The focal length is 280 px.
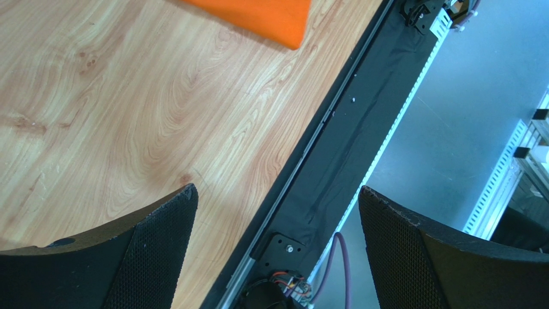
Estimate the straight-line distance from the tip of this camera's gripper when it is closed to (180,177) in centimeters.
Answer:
24.6

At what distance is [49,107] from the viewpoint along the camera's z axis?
291 mm

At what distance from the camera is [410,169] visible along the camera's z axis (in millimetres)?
529

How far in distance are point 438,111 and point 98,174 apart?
570 mm

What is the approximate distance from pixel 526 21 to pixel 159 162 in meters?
0.80

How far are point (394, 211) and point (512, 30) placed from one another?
72.5 cm

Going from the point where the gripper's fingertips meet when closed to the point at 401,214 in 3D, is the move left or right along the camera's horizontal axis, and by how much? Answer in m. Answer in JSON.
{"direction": "right", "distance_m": 0.046}

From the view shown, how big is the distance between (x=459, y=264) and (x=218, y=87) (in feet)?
1.11

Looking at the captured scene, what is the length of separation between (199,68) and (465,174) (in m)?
0.59

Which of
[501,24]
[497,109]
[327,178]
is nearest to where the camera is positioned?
[327,178]

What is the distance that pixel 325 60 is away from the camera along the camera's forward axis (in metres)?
0.42

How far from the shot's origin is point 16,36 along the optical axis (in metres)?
0.27

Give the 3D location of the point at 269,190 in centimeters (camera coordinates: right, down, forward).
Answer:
(-1.3, 4.9, 41.9)

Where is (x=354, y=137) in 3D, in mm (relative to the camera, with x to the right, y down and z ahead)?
(125, -32, 462)

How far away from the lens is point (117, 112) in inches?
12.51

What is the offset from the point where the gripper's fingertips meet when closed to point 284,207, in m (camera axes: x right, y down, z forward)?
(0.009, 0.059, 0.283)

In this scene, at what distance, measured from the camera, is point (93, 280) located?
0.218ft

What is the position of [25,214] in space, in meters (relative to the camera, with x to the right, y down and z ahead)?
(-0.274, 0.062, 0.298)

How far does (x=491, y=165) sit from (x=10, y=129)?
2.791 ft

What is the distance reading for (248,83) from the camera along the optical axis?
1.235ft

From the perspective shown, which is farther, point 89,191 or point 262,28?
point 262,28

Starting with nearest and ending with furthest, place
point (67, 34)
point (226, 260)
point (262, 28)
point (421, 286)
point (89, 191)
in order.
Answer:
point (421, 286)
point (67, 34)
point (89, 191)
point (262, 28)
point (226, 260)

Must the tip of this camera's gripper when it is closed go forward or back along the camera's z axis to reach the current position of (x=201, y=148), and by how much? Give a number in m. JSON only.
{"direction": "forward", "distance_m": 0.216}

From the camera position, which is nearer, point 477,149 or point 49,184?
point 49,184

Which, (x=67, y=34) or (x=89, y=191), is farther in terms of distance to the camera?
(x=89, y=191)

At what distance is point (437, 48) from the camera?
0.51 metres

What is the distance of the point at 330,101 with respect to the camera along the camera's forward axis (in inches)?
17.13
